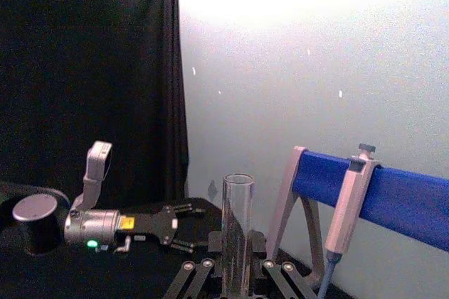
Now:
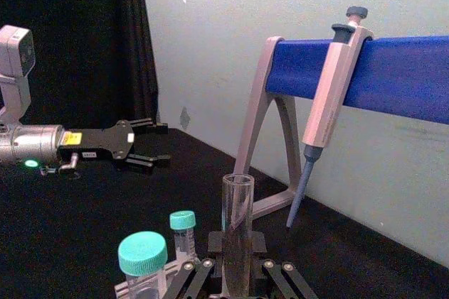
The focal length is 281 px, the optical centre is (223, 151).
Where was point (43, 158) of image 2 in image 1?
[103, 240]
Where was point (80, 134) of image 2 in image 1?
[133, 219]
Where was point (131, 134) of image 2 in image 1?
[175, 220]
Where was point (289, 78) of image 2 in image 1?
[312, 185]
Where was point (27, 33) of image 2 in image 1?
[110, 148]
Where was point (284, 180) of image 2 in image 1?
[308, 264]
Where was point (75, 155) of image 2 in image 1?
[128, 238]
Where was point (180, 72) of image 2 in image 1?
[211, 150]
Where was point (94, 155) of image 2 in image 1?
[143, 238]
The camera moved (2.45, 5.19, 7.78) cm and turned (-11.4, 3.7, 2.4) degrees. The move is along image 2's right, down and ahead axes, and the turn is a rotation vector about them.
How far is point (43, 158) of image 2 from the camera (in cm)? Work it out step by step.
In image 1: (103, 240)
Lens distortion: small
Without the rotation = (103, 240) rotated by (11.4, -3.7, -2.4) degrees = (89, 188)
Disparity in x = 89 − 43 = 46 px
Pixels from centre = 89 − 223 = -134 px
Depth = (focal length × move right − pixels from centre × move ahead) ÷ disparity = (281 × 2.45 − (-134) × 7.78) ÷ 46 = (688.45 − (-1042.52)) ÷ 46 = 1730.97 ÷ 46 = 37.6 cm
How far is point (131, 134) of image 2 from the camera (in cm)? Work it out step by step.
In image 1: (175, 220)
Lens distortion: small
Without the rotation = (175, 220) rotated by (11.4, -3.7, -2.4) degrees = (159, 166)
Disparity in y = 166 − 134 = 32 px
Pixels from centre = 166 − 151 = 15 px
Depth = (focal length × move down − pixels from centre × move ahead) ÷ disparity = (281 × 5.19 − 15 × 7.78) ÷ 32 = (1458.39 − 116.7) ÷ 32 = 1341.69 ÷ 32 = 41.9 cm
